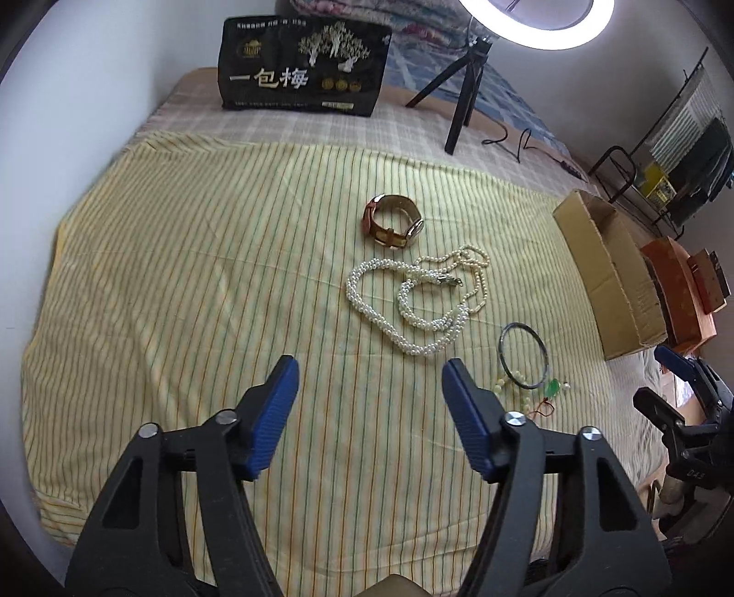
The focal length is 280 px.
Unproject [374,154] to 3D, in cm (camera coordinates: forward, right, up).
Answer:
(31.7, 0.7, 16.4)

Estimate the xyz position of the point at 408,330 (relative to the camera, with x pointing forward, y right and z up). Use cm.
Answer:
(22.8, 3.3, -3.4)

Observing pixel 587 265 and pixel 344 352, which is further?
pixel 587 265

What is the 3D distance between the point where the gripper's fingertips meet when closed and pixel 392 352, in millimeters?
89

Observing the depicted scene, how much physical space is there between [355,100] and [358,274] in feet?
0.926

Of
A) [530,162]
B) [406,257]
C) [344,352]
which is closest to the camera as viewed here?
[344,352]

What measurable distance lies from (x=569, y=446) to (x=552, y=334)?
0.818ft

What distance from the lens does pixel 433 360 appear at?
221mm

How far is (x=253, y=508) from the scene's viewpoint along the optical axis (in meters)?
0.139

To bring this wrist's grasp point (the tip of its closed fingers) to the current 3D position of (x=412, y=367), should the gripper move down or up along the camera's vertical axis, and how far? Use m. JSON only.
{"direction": "down", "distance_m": 0.026}

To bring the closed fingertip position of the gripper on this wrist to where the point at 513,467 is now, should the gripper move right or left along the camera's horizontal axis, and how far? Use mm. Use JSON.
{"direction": "right", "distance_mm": 36}

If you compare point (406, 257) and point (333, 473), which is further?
point (406, 257)

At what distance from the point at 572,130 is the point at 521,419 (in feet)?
7.432

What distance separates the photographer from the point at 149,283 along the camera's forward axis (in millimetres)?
184

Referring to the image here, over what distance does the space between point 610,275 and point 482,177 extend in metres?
0.225

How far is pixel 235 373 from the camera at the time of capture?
0.179m

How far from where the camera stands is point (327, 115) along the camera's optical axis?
0.351 metres

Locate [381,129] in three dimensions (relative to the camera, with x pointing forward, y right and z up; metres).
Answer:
(0.359, 0.020, 0.228)

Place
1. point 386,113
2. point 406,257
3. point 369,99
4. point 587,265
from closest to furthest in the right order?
point 406,257 → point 587,265 → point 369,99 → point 386,113

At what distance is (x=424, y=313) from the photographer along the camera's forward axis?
0.238 meters

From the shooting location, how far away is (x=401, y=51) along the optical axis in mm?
692

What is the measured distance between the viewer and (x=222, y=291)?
20.1 cm

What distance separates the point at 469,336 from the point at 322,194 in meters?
0.196

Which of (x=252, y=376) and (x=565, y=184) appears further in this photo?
(x=565, y=184)

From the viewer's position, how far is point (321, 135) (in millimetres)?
321

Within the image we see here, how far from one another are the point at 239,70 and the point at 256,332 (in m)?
0.348

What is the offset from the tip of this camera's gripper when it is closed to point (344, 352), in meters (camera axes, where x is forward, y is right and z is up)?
(0.076, -0.017, -0.012)
